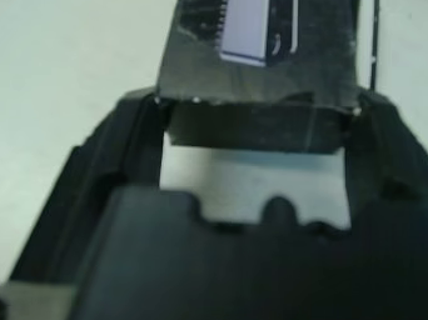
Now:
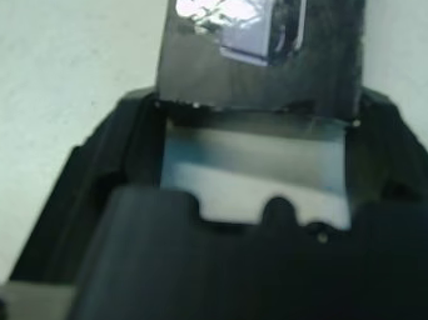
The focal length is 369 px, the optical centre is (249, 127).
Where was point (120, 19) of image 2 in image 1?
hidden
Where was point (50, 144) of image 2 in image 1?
hidden
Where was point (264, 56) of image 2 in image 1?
moved
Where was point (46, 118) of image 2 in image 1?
hidden
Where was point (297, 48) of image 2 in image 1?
moved
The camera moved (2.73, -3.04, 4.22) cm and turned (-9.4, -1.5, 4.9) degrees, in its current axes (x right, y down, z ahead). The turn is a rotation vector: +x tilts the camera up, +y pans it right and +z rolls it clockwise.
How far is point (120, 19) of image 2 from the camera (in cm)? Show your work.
Same point in image 1: hidden, so can't triangulate
Depth ≈ 15.8 cm
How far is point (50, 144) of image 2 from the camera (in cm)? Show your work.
Same point in image 1: hidden, so can't triangulate
Depth ≈ 13.0 cm
